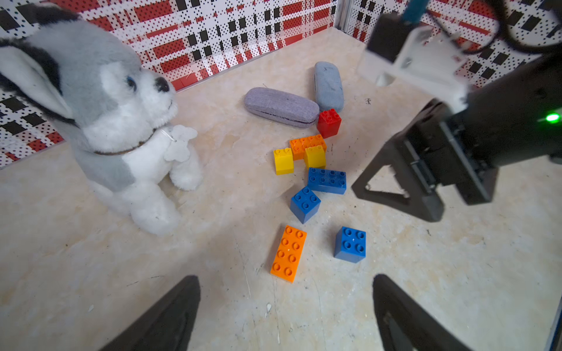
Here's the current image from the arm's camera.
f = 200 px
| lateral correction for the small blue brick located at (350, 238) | right |
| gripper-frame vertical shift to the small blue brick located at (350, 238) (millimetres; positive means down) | 102 |
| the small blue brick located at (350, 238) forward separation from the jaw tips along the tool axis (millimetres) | 134 |
